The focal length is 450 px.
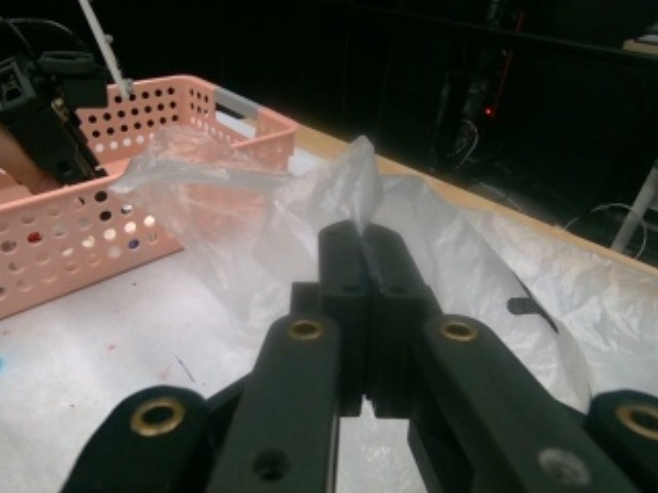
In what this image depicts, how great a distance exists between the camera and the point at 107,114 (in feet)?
1.524

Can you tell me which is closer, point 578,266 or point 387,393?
point 387,393

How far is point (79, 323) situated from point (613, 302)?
15.06 inches

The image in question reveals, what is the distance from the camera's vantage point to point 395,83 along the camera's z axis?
1449 millimetres

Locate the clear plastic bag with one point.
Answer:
[338, 194]

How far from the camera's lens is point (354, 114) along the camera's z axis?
1538 mm

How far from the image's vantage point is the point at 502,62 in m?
1.846

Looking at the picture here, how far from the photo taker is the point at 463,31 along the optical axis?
1047mm

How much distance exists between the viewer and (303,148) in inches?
22.68

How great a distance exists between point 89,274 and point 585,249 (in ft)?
1.367

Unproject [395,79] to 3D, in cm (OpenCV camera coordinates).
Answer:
(21.4, -53.9, 144.0)

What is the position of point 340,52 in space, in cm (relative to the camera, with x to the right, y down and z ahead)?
(3.7, -64.5, 148.1)

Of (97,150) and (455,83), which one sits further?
(455,83)

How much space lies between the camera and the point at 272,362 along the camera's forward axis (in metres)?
0.064

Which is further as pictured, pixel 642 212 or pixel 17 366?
pixel 642 212

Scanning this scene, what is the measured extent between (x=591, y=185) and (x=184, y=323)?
169.1 centimetres

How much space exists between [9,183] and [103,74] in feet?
0.626

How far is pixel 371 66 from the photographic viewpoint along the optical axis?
1421mm
